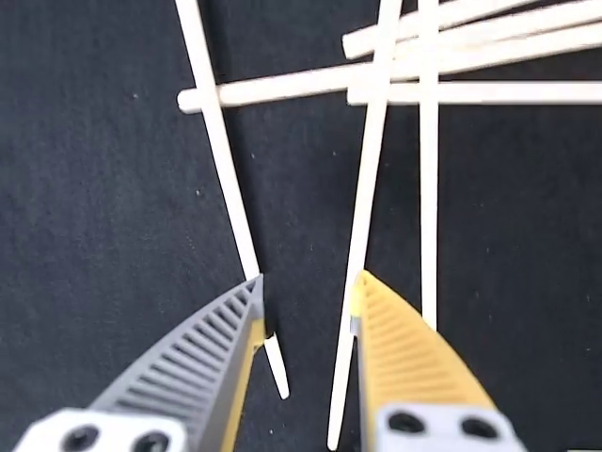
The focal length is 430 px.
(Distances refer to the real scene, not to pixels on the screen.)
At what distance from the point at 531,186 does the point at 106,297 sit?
161mm

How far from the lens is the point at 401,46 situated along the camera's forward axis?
0.422 feet

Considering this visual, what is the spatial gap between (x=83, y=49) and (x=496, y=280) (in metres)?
0.16

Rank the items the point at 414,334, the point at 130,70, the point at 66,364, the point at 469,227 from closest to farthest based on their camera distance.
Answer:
the point at 414,334, the point at 130,70, the point at 469,227, the point at 66,364

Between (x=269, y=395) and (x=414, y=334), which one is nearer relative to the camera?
(x=414, y=334)

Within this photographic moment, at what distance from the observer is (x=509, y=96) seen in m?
0.13

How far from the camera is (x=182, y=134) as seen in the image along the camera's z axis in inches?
5.59

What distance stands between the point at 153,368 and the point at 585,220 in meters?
0.15

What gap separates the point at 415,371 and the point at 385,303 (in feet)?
0.09

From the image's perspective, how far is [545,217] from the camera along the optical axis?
0.15m

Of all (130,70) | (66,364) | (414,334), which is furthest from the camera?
(66,364)

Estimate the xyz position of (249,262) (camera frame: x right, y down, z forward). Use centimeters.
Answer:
(-1.5, 1.5, 15.5)

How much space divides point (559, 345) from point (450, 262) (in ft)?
0.21

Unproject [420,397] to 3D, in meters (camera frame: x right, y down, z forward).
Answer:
(0.025, 0.034, 0.082)

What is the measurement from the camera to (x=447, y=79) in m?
0.13

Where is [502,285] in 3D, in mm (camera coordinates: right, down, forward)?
(81, 25, 164)

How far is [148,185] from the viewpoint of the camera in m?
0.15

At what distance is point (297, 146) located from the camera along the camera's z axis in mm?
143

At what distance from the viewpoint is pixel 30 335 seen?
0.575 feet

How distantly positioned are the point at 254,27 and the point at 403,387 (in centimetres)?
10.6

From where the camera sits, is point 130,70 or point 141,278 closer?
point 130,70

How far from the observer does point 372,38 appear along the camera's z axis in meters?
0.13

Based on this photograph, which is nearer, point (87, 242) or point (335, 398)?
point (87, 242)
